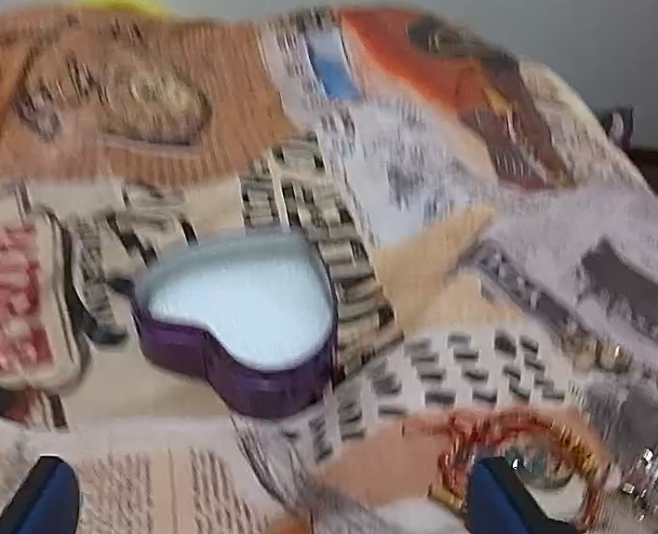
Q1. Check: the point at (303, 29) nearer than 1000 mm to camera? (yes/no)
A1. Yes.

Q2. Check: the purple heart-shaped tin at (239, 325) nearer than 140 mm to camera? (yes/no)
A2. No.

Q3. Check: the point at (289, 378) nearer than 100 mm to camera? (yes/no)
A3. No.

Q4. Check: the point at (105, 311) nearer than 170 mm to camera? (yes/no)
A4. No.

